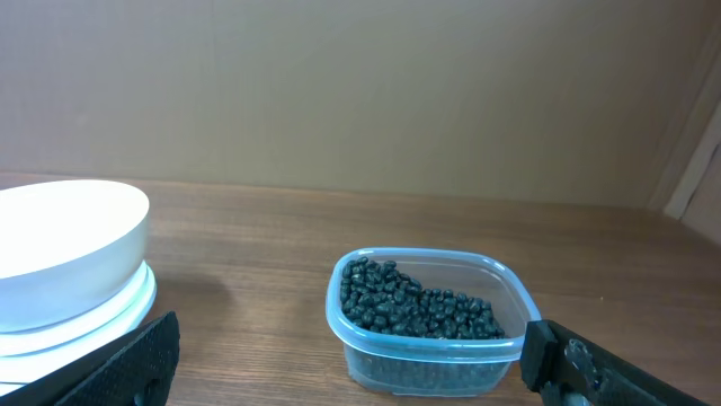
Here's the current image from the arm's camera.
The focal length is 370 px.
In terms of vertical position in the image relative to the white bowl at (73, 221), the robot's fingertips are further down.
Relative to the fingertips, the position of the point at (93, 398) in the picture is lower.
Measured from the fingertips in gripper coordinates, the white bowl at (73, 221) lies 0.289 metres left, 0.099 metres down and 0.253 metres forward.
